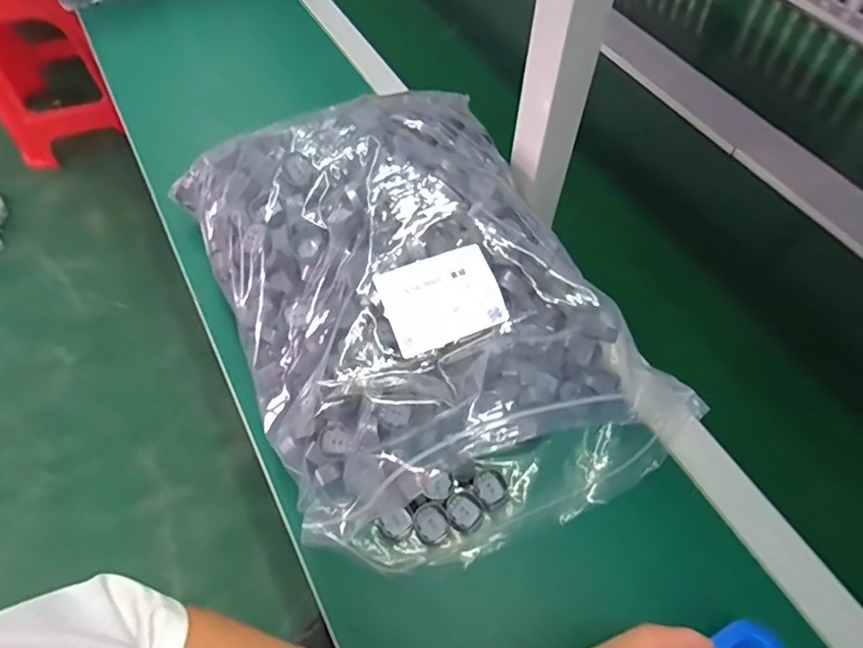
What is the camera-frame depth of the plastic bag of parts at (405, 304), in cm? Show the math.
Edge pixels: (355, 99), (519, 535)
Actual size parallel to the image plane: about 38.0 cm
Size in pixels = sqrt((519 - 355)^2 + (535 - 99)^2) = 466 px
Focal length: about 550 px
Distance from the camera = focal length * actual size / size in pixels = 550 * 38.0 / 466 = 44.8 cm
